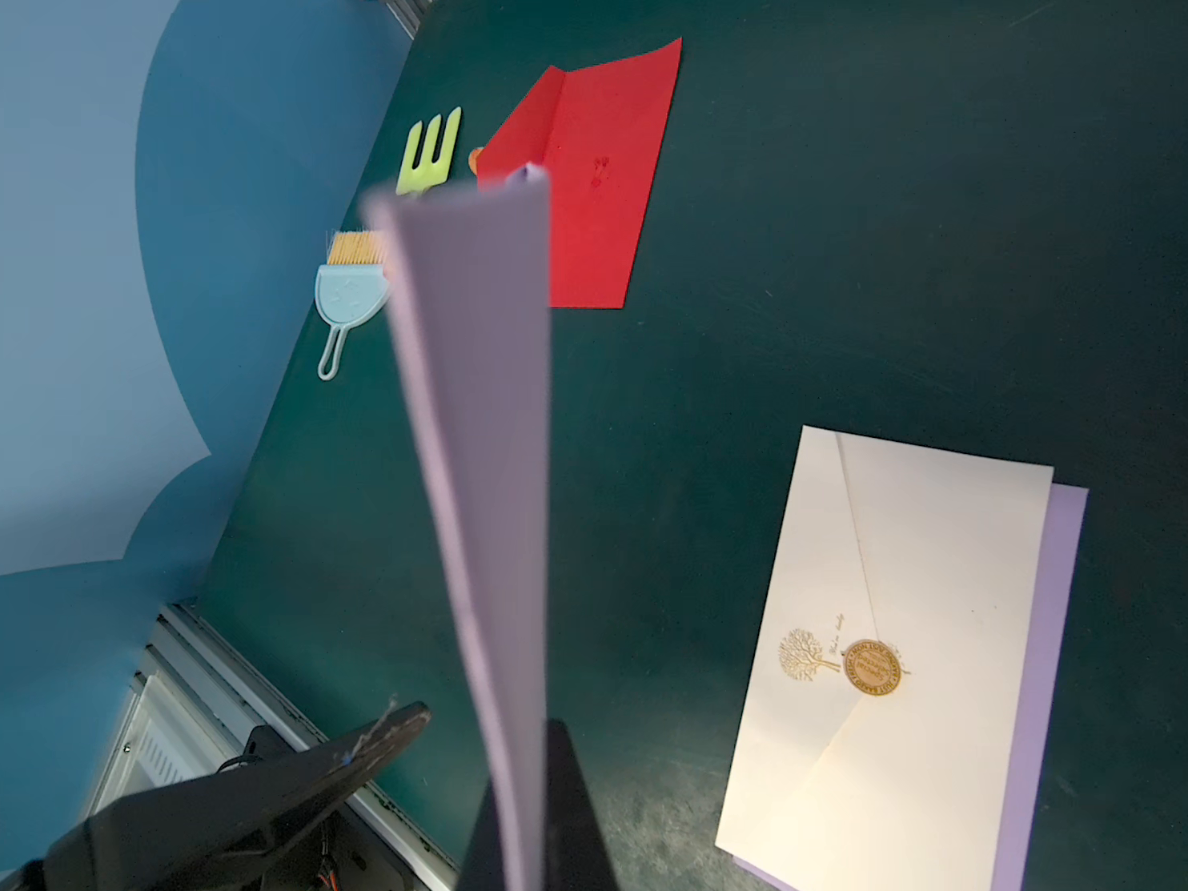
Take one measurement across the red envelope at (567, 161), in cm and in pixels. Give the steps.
True size ≈ 14.5 cm
Edge pixels: (489, 143), (652, 181)
Size in the image = √((652 − 489)² + (181 − 143)²) = 167 px
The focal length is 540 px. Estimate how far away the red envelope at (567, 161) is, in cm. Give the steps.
Depth = focal length × true size / size in the image = 540 × 14.5 / 167 = 46.9 cm
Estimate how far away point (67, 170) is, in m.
0.454
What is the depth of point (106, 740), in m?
0.596
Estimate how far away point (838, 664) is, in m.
0.288
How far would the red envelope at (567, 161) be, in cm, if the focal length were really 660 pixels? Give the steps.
Depth = focal length × true size / size in the image = 660 × 14.5 / 167 = 57.3 cm
